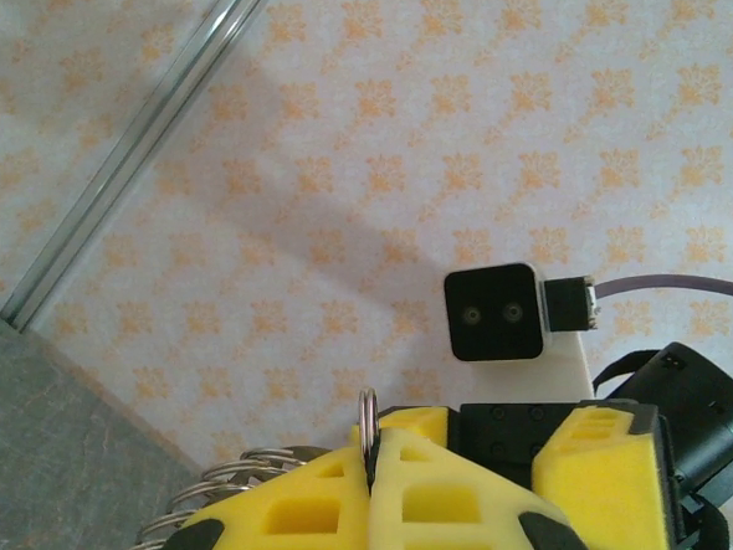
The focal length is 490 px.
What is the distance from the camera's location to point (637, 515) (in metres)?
0.113

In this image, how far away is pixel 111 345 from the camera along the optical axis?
68.2 centimetres

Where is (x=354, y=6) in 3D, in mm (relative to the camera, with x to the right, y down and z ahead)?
(-14, -328, 595)

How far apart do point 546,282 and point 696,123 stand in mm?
521

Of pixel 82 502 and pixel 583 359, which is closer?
pixel 583 359

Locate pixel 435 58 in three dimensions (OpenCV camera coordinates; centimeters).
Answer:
(8.4, -26.4, 59.6)

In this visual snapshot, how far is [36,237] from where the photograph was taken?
608mm

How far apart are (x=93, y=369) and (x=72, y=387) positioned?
72 mm

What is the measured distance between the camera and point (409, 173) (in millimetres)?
618

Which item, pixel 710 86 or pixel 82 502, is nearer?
pixel 82 502

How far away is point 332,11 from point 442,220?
0.290 meters

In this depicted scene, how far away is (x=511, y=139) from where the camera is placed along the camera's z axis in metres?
0.602

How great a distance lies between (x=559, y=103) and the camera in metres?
0.591

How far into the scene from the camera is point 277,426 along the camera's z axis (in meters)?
0.678

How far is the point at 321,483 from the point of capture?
0.241ft

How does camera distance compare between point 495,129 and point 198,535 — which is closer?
point 198,535

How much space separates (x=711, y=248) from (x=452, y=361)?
0.348 m
